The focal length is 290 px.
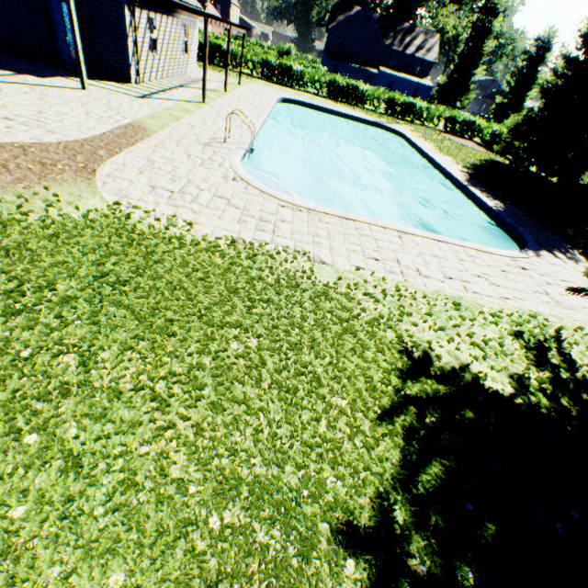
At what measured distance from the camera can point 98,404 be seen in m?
2.71

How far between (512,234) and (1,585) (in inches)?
532

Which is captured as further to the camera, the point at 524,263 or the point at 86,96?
the point at 86,96

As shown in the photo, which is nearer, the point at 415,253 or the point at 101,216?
the point at 101,216

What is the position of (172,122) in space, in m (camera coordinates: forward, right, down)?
(10.59, -4.39, -6.17)

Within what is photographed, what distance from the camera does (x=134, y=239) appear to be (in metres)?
4.73

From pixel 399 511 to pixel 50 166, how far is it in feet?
26.9

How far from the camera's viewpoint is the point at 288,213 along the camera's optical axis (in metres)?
6.96

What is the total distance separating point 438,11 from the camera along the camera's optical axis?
5566 centimetres

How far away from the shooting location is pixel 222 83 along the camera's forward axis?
20.3m

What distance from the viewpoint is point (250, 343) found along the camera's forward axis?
378 cm

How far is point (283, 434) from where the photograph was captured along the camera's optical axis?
9.73 feet

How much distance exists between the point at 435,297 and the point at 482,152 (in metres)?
25.9

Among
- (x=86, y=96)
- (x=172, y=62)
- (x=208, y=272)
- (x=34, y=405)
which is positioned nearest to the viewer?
(x=34, y=405)

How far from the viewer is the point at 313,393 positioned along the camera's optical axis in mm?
3342

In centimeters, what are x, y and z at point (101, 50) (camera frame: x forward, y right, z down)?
(1264, -828, -1045)

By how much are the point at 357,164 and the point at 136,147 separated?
19.6 meters

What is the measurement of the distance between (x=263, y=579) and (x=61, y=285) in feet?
12.7

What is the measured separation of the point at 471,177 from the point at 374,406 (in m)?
16.5

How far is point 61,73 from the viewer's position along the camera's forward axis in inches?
468

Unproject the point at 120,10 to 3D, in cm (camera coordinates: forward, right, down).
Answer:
(1181, -696, -1139)

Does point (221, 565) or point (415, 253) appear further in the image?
point (415, 253)

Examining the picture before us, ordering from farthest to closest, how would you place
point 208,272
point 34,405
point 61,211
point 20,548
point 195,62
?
point 195,62 > point 61,211 > point 208,272 > point 34,405 > point 20,548
